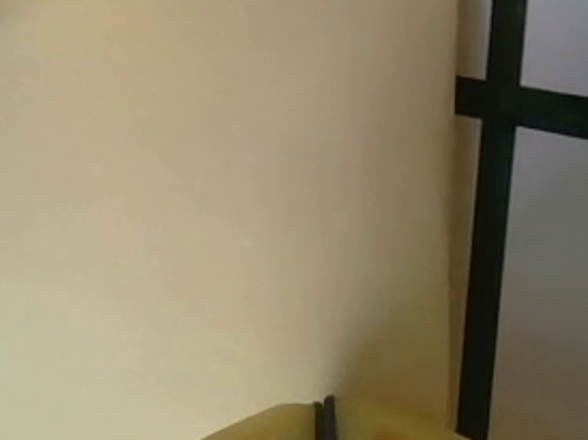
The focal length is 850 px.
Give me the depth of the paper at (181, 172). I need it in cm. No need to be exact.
Roughly 11 centimeters.
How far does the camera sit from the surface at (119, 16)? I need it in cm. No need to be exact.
Roughly 11 centimeters.
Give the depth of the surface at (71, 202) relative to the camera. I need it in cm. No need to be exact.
Roughly 13 centimeters.
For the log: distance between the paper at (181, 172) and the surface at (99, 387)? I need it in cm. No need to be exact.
Roughly 5 centimeters.
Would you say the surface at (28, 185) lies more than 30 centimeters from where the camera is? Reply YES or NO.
NO.
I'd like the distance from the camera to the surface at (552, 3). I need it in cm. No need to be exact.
Roughly 8 centimeters.
